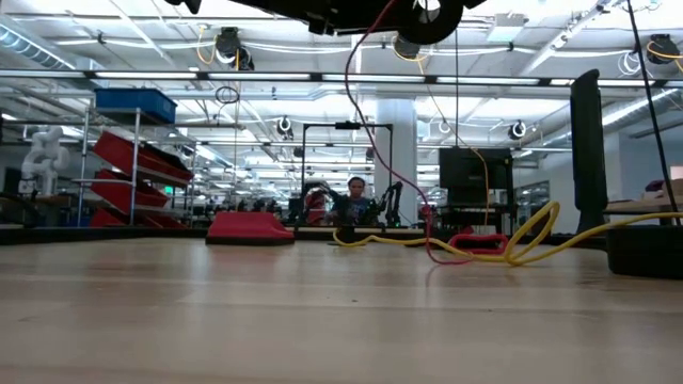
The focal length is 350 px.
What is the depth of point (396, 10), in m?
0.314
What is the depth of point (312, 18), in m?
0.258
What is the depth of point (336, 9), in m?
0.295
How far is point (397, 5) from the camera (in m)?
0.312
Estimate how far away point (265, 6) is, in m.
0.315
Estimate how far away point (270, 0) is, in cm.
31.6
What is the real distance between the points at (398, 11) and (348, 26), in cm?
4.9
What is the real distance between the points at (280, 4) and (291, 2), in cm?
1.2
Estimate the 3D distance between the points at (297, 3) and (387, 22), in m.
0.099
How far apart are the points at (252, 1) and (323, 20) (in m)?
0.107
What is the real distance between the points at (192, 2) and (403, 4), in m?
0.193
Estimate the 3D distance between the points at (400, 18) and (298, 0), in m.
0.110
